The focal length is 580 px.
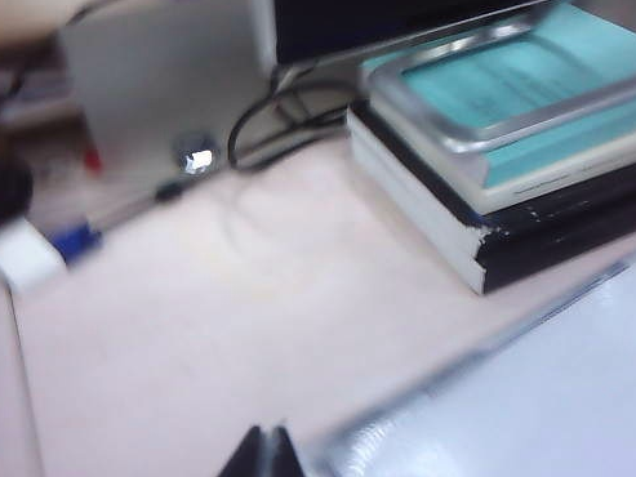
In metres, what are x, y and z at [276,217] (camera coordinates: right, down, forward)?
(-0.037, -0.019, 0.519)

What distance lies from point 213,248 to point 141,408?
0.148 m

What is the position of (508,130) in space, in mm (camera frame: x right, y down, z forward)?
(143, -81, 435)

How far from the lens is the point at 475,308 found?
1.456 ft

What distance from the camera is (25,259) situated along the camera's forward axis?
18.25 inches

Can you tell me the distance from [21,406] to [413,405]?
253mm

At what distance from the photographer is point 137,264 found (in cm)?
47.7

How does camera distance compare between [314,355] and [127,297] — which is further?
[127,297]

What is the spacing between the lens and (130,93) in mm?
504

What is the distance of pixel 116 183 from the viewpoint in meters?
0.546

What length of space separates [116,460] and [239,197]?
0.250 meters

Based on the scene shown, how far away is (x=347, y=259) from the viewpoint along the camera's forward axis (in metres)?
0.481

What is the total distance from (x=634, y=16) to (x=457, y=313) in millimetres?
479

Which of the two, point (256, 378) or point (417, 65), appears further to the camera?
point (417, 65)

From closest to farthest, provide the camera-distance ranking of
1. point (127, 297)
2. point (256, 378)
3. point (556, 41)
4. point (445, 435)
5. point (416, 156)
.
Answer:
1. point (445, 435)
2. point (256, 378)
3. point (127, 297)
4. point (416, 156)
5. point (556, 41)

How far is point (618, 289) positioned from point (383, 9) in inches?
11.04

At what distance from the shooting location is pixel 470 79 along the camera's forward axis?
19.58 inches

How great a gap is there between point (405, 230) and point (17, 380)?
31.3cm

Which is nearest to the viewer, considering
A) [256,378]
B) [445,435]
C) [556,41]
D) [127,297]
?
[445,435]

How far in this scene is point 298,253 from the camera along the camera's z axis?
1.597ft

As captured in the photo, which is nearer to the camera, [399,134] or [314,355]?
[314,355]

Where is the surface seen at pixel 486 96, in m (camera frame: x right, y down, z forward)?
(0.140, -0.118, 0.479)

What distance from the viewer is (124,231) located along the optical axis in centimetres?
50.4
